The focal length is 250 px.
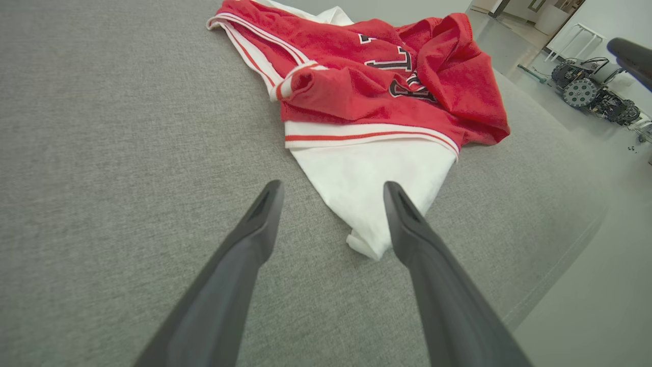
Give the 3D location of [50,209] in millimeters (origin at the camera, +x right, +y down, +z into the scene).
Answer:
(-129, 16, 111)

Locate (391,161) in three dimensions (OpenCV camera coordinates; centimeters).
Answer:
(4.9, -1.0, 18.5)

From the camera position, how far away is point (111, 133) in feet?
0.466

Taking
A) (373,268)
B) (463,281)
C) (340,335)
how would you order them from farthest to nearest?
(373,268) > (340,335) > (463,281)

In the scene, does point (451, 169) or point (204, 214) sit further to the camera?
point (451, 169)

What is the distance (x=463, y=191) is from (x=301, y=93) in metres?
0.165

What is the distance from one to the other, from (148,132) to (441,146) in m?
0.209

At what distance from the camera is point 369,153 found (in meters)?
0.187

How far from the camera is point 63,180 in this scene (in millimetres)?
120

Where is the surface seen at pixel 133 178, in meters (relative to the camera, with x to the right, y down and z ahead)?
(-0.103, 0.002, 0.132)

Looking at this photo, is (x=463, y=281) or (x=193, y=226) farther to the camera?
(x=193, y=226)

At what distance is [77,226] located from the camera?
11.2cm

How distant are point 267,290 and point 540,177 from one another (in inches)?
13.04

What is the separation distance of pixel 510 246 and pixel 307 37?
10.77 inches

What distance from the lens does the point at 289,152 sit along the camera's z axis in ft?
0.580

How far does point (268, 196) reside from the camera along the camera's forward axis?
9.4 cm

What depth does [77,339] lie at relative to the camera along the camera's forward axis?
0.092 meters

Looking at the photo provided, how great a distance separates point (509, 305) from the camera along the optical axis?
180 mm

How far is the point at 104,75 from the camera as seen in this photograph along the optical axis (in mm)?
165

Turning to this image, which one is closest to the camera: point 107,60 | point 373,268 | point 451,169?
point 373,268

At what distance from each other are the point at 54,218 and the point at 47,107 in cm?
7.7

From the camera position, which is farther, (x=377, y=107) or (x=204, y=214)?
(x=377, y=107)

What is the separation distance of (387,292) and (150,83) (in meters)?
0.211
